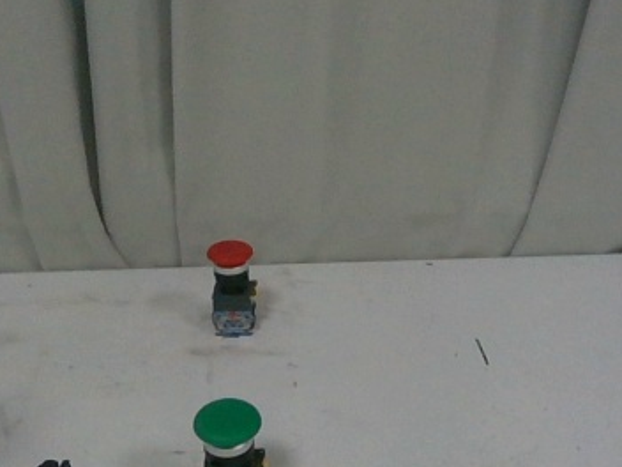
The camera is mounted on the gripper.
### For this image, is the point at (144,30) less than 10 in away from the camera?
No.

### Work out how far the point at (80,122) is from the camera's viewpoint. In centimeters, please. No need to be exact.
~62 cm.

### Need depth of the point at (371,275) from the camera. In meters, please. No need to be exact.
~0.70 m.

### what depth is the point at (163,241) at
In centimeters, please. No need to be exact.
~69 cm.

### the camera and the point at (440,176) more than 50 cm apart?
Yes.

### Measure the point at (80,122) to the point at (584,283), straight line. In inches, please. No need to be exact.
~19 in.

